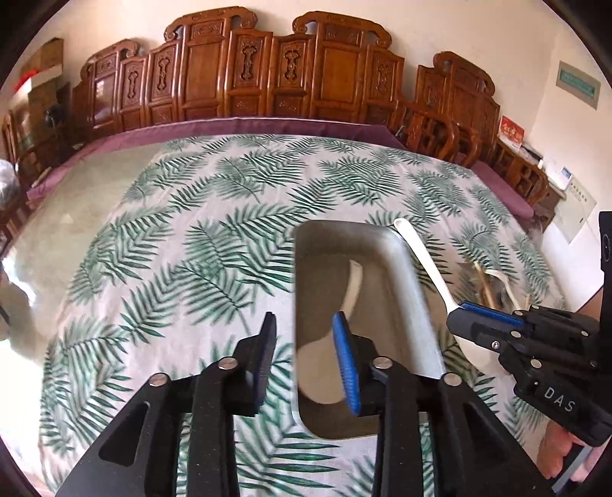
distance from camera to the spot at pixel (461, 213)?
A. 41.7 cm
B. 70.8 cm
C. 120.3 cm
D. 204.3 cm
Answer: A
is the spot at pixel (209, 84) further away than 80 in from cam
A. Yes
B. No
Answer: B
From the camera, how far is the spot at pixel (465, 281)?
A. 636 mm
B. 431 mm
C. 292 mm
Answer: C
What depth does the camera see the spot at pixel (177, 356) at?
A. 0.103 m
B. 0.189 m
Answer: B
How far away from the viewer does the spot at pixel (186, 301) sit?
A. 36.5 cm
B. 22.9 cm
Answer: B
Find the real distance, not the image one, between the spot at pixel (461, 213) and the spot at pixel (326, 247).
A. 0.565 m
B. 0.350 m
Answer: B
